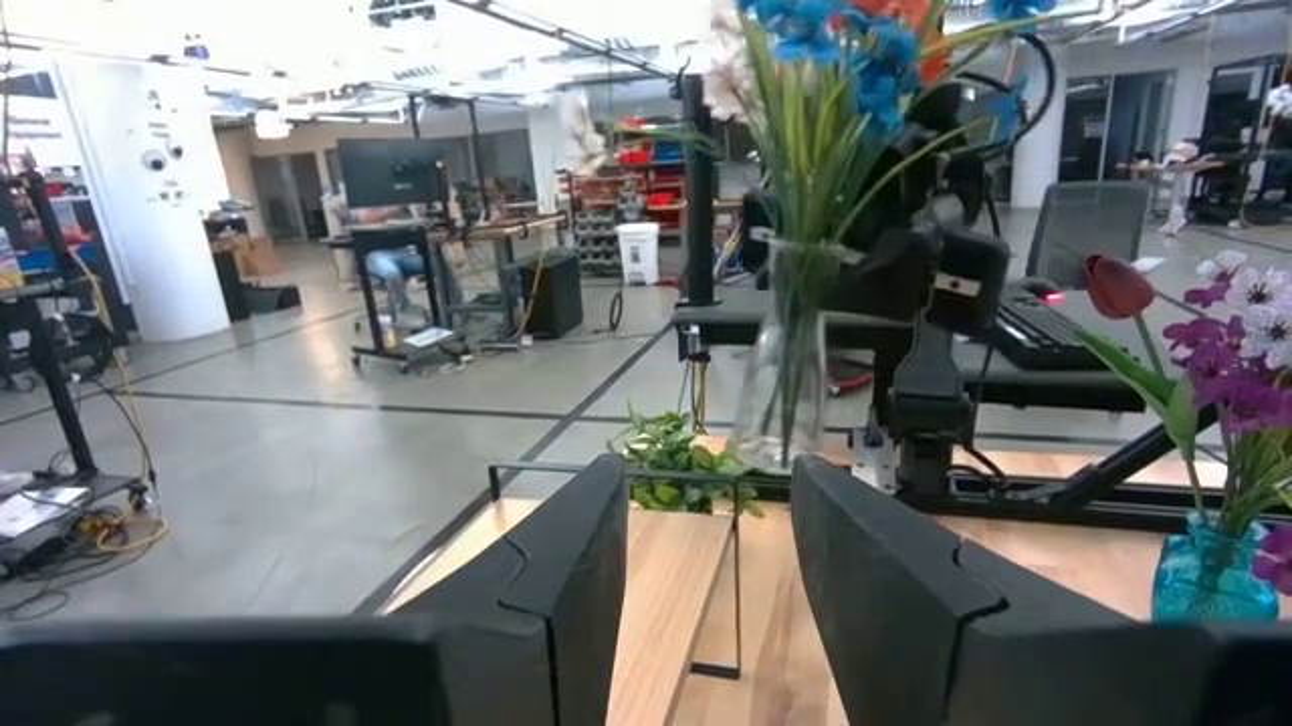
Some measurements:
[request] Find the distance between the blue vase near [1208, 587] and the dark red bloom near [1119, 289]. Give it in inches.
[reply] 9.5 inches
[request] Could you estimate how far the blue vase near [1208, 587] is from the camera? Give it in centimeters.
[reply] 47.6 centimeters
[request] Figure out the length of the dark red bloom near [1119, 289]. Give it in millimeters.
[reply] 47 millimeters
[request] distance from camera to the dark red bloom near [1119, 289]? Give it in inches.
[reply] 16.7 inches
